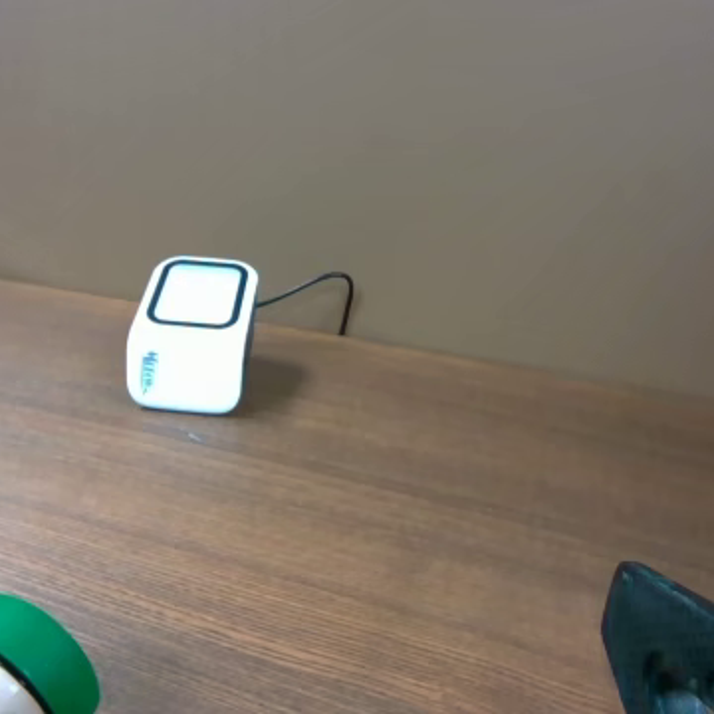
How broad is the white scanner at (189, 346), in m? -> 0.092 metres.
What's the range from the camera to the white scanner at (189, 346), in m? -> 0.479 metres.
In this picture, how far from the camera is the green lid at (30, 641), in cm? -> 22.9 centimetres.
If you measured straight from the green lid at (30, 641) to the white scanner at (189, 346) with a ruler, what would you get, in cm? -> 27.3 centimetres.
